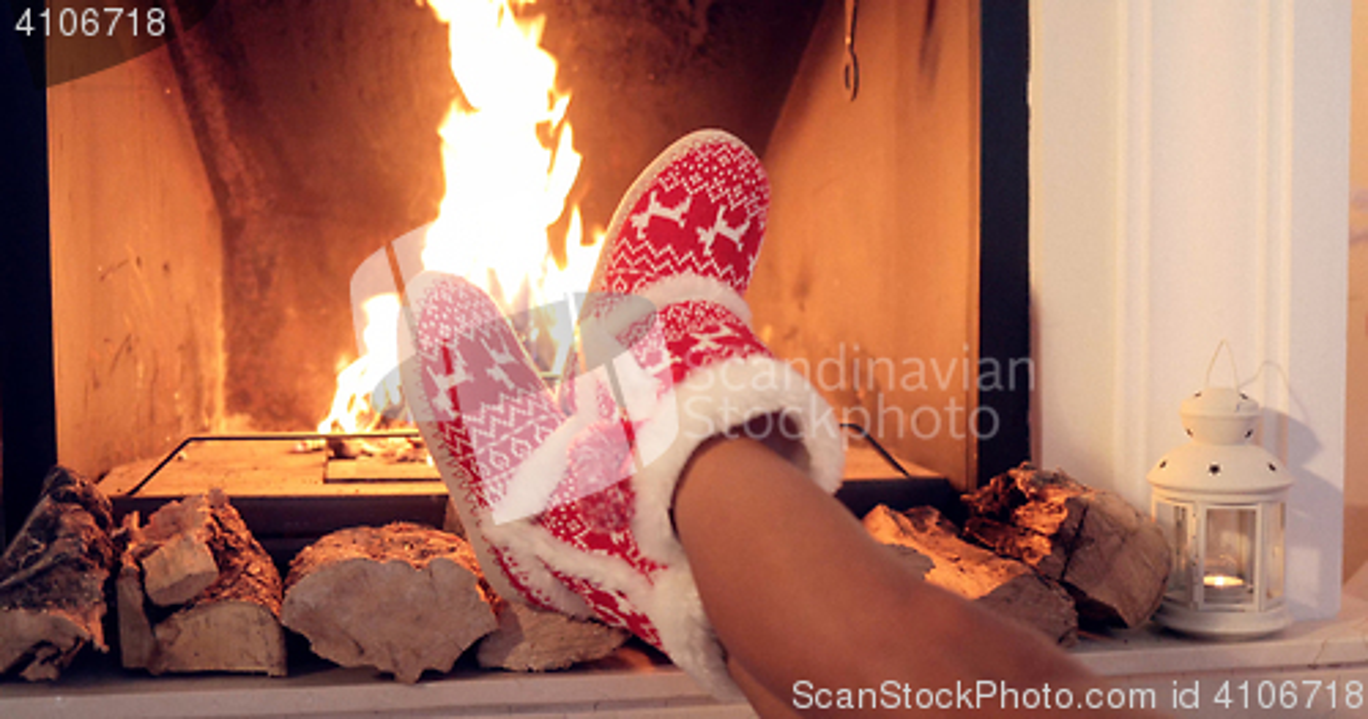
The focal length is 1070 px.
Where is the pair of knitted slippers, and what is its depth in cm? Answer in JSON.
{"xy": [614, 405], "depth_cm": 68.5}
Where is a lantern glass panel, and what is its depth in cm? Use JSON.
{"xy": [1229, 556], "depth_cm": 82.4}
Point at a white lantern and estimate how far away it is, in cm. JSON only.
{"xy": [1224, 523], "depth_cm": 82.8}
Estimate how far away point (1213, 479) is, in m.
0.758
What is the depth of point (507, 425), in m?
0.722
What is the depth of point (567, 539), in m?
0.677
